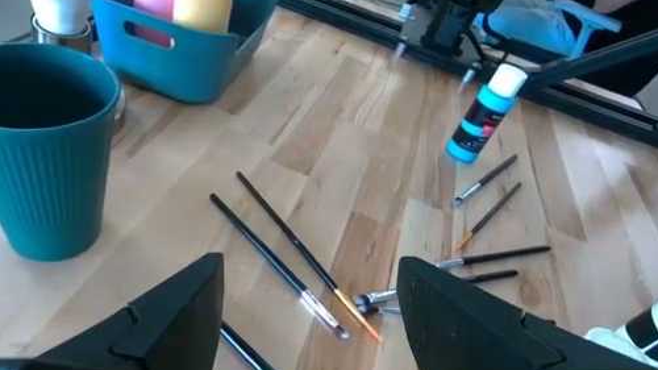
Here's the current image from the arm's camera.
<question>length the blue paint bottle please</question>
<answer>10.1 cm.</answer>
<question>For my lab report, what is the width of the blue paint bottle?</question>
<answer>3.0 cm.</answer>
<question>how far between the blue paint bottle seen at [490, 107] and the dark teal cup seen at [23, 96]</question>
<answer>39.3 cm.</answer>
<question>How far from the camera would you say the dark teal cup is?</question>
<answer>23.9 cm.</answer>
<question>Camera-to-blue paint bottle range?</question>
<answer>41.1 cm.</answer>
